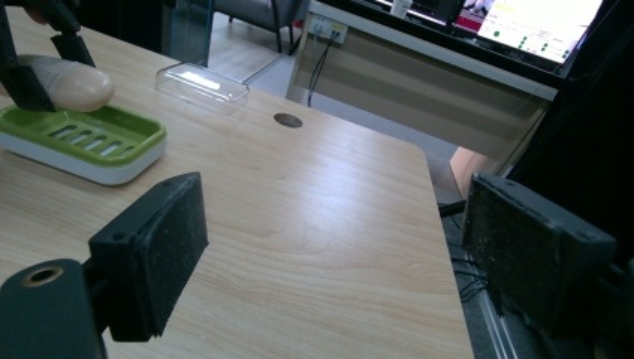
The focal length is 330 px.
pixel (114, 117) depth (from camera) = 35.4 cm.
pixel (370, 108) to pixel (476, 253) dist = 150.9 cm.
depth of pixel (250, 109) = 52.9 cm.
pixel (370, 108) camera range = 154.6 cm.
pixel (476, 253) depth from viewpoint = 9.5 cm.
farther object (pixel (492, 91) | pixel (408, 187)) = Pixel (492, 91).
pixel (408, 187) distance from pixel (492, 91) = 118.1 cm.
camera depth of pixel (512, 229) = 8.0 cm.
